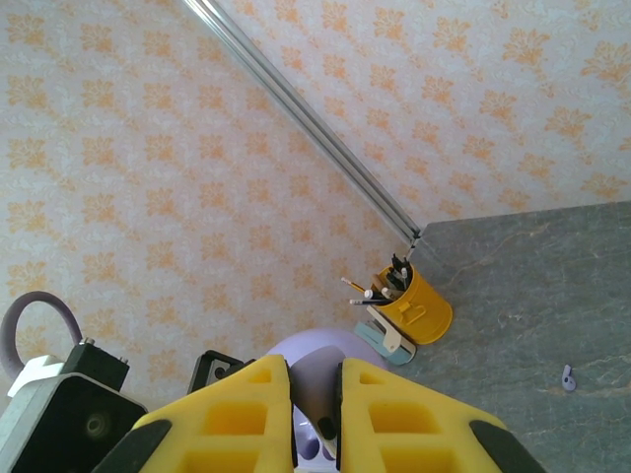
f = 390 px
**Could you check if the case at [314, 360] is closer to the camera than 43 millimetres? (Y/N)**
N

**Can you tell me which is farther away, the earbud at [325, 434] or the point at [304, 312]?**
the point at [304, 312]

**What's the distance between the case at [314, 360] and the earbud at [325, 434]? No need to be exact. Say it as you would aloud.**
seventeen millimetres

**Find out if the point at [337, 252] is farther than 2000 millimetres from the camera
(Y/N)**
N

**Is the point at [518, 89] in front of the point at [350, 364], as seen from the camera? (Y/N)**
N

